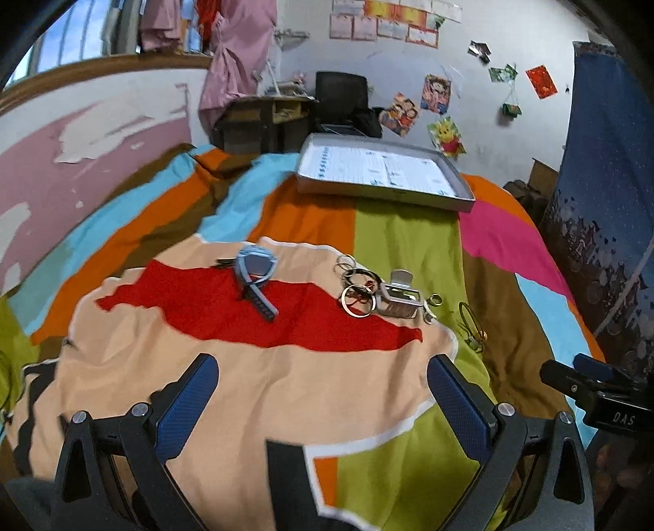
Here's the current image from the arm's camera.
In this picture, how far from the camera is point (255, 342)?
26.0 centimetres
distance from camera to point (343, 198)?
44.3 centimetres
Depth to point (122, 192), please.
60.9 centimetres
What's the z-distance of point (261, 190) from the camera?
50.6 centimetres
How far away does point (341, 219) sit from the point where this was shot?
41.9 centimetres
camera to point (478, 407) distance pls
6.5 centimetres
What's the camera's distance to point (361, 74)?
158.4 centimetres
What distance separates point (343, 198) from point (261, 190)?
18.7 centimetres
